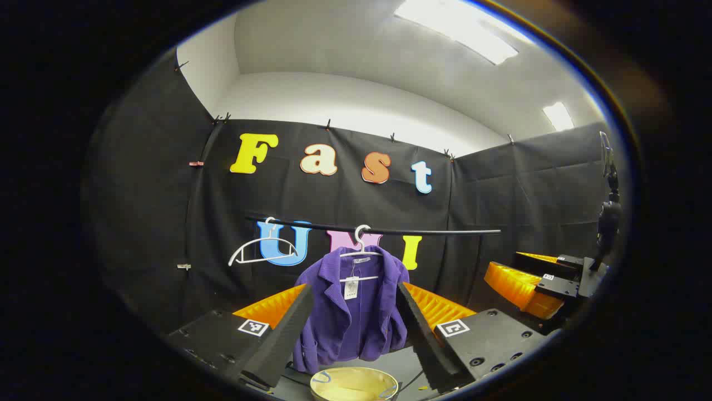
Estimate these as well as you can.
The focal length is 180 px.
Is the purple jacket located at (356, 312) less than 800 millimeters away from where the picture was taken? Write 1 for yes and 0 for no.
1
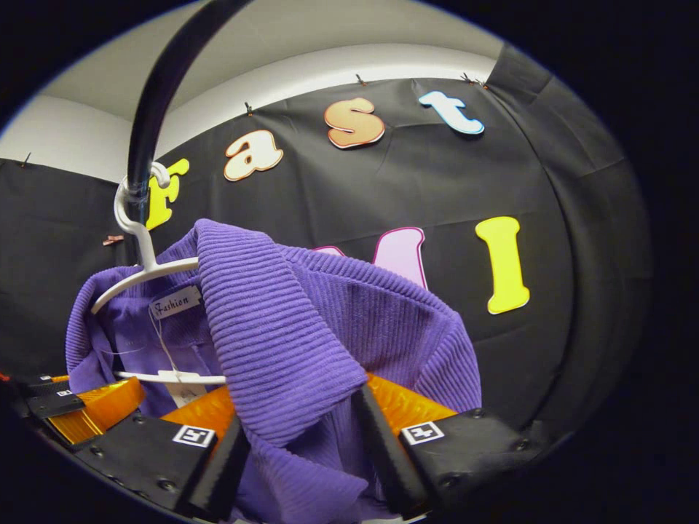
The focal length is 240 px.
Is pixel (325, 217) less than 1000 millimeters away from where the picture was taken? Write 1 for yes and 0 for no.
1
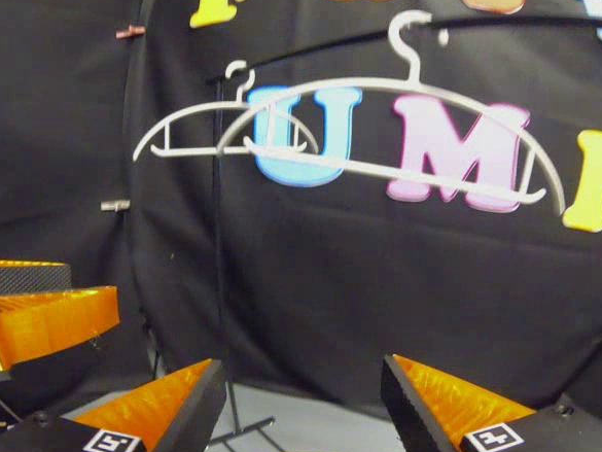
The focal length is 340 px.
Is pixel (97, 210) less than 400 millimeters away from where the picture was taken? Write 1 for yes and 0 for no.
0
